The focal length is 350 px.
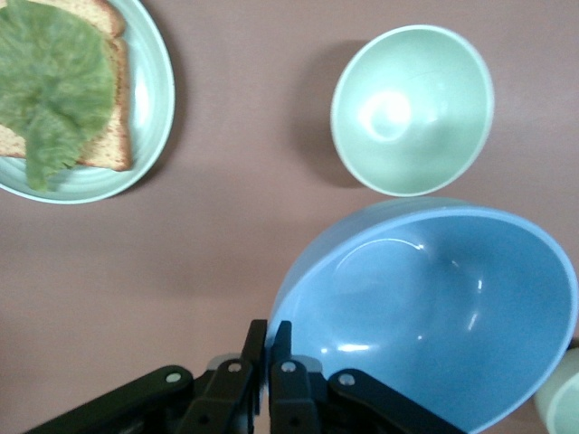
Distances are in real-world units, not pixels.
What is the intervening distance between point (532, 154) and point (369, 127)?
0.182 m

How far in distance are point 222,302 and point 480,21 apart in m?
0.374

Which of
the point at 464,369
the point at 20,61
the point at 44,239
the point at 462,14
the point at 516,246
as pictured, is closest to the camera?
the point at 516,246

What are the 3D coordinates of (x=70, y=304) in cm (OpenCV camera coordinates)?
(-23.3, 8.7, 36.4)

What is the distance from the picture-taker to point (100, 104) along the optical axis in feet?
0.933

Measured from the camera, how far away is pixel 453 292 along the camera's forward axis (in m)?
0.188

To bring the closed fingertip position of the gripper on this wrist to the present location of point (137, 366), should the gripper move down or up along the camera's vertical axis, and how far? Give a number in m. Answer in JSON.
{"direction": "down", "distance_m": 0.101}

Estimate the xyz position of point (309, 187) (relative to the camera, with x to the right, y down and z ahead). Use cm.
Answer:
(1.7, -3.3, 35.1)

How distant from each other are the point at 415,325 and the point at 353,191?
183mm

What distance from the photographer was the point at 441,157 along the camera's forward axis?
320 millimetres

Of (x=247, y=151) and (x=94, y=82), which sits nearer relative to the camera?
(x=94, y=82)

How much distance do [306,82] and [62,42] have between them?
0.655ft

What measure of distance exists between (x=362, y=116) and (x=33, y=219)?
33.0 centimetres

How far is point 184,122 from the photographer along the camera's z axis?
323 millimetres

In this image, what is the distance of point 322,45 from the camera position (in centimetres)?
31.5

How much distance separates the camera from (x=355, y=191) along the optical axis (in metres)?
0.357

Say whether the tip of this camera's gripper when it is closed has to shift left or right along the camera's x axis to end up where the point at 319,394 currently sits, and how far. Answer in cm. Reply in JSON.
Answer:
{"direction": "right", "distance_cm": 1.9}

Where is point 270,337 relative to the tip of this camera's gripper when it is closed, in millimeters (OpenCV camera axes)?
(1, -15, -24)

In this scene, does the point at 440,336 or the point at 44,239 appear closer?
the point at 440,336

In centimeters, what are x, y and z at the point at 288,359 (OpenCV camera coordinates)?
(-0.1, 4.9, 12.3)

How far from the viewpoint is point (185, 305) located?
374mm

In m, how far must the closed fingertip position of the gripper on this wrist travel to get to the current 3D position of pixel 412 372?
0.083

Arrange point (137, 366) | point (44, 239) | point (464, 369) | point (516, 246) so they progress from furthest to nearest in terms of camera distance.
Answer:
1. point (137, 366)
2. point (44, 239)
3. point (464, 369)
4. point (516, 246)

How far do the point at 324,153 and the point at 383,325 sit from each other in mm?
193

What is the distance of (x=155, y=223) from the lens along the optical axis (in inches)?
13.69

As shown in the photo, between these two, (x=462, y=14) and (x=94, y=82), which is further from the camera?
(x=462, y=14)

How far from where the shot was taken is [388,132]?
332mm
